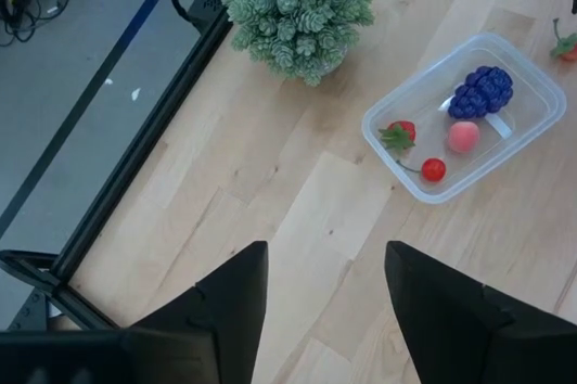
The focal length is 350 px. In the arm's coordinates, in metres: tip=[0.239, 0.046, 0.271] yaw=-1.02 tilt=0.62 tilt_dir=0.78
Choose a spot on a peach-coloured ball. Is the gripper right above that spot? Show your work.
Peach-coloured ball: at (464, 136)
Where the gripper would land: (351, 281)
Error right in the image ≈ 0.123 m
Error up in the image ≈ 0.145 m
Image right, in the arm's axes = (cos(yaw), sin(yaw)) = (cos(-1.02), sin(-1.02)) = (0.523, -0.852)
Image up, in the arm's axes = (-sin(yaw), cos(yaw)) = (0.852, 0.523)
Move = error right × image right + error up × image up = 0.123 × (0.523, -0.852) + 0.145 × (0.852, 0.523) = (0.188, -0.029) m
Target = tip + move = (0.239, 0.046) + (0.188, -0.029) = (0.427, 0.017) m
Length of the move = √(0.188² + (-0.029)²) = 0.190 m
Lined up (within 0.02 m)? 0.190 ≥ 0.02, so no
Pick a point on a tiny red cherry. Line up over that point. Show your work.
Tiny red cherry: at (433, 169)
Where the gripper would land: (351, 281)
Error right in the image ≈ 0.091 m
Error up in the image ≈ 0.113 m
Image right, in the arm's axes = (cos(yaw), sin(yaw)) = (cos(-1.02), sin(-1.02)) = (0.523, -0.852)
Image up, in the arm's axes = (-sin(yaw), cos(yaw)) = (0.852, 0.523)
Move = error right × image right + error up × image up = 0.091 × (0.523, -0.852) + 0.113 × (0.852, 0.523) = (0.144, -0.018) m
Target = tip + move = (0.239, 0.046) + (0.144, -0.018) = (0.383, 0.028) m
Length of the move = √(0.144² + (-0.018)²) = 0.145 m
Already lined up (within 0.02 m)? 0.145 ≥ 0.02, so no
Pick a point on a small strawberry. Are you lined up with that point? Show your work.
Small strawberry: at (397, 139)
Where the gripper would land: (351, 281)
Error right in the image ≈ 0.056 m
Error up in the image ≈ 0.149 m
Image right, in the arm's axes = (cos(yaw), sin(yaw)) = (cos(-1.02), sin(-1.02)) = (0.523, -0.852)
Image up, in the arm's axes = (-sin(yaw), cos(yaw)) = (0.852, 0.523)
Move = error right × image right + error up × image up = 0.056 × (0.523, -0.852) + 0.149 × (0.852, 0.523) = (0.156, 0.030) m
Target = tip + move = (0.239, 0.046) + (0.156, 0.030) = (0.395, 0.076) m
Length of the move = √(0.156² + 0.030²) = 0.159 m
Lined up (within 0.02 m)? 0.159 ≥ 0.02, so no
